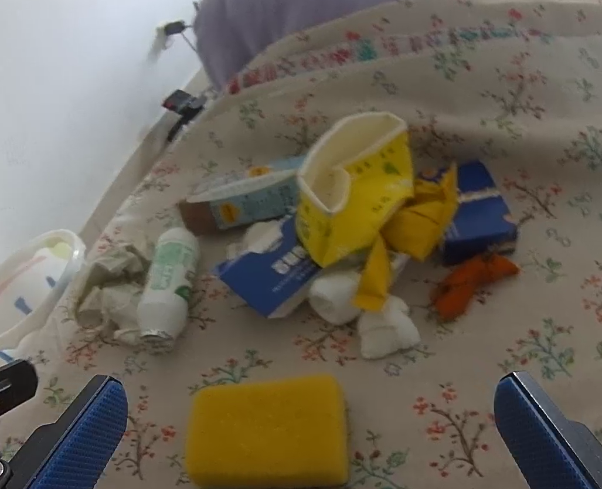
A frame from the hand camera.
Where in the image do you see the white bottle, and how far from the camera (in inches)?
(x=169, y=285), 12.5 inches
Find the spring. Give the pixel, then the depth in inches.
This photo doesn't show any spring.
Please tell me the depth of the yellow sponge as seen from the camera. Tell me briefly.
Roughly 7.8 inches.
Where in the image do you see a floral-cloth table, and how far from the camera (in inches)?
(x=577, y=320), 9.2 inches
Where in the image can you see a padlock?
I'd need a view that shows the padlock, and this one doesn't.
Locate a crushed yellow carton with one point.
(x=360, y=191)
